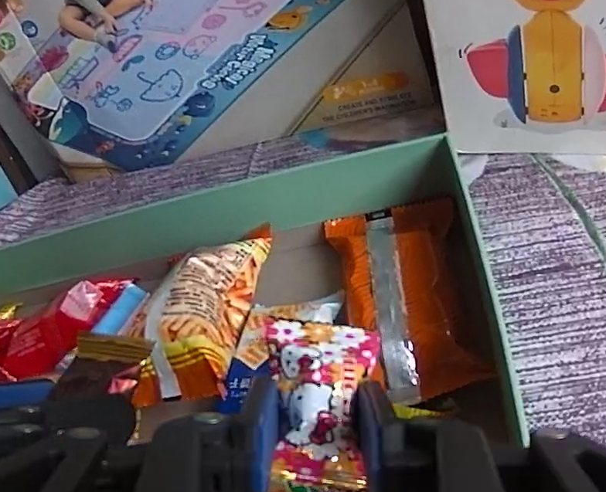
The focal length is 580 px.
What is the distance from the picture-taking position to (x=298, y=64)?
38.0cm

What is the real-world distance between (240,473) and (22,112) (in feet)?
1.348

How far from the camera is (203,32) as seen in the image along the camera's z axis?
36.3 centimetres

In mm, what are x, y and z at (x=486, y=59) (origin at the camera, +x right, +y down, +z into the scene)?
(100, -103, 293)

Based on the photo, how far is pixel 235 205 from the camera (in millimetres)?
310

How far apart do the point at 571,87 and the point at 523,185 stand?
0.064 meters

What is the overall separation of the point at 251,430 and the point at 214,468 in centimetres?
1.3

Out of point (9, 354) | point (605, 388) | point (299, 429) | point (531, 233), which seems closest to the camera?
point (299, 429)

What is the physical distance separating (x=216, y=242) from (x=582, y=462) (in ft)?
0.892

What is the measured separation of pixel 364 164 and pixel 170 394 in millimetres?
147

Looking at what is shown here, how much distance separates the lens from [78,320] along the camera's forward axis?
303 mm

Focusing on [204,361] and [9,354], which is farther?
[9,354]

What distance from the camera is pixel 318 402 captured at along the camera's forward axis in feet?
0.453

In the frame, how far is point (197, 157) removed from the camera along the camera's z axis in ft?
1.443

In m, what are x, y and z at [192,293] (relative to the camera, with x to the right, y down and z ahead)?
(-0.052, 0.022, 0.266)

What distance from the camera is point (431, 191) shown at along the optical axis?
0.298 m

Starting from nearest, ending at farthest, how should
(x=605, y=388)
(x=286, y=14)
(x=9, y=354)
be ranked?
(x=605, y=388), (x=9, y=354), (x=286, y=14)

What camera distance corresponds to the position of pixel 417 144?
0.279 meters

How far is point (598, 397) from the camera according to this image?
216mm

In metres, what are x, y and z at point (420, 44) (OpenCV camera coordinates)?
(0.080, -0.138, 0.371)

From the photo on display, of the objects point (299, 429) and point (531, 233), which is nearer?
point (299, 429)

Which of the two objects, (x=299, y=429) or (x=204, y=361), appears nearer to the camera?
(x=299, y=429)

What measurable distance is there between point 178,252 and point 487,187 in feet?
0.609
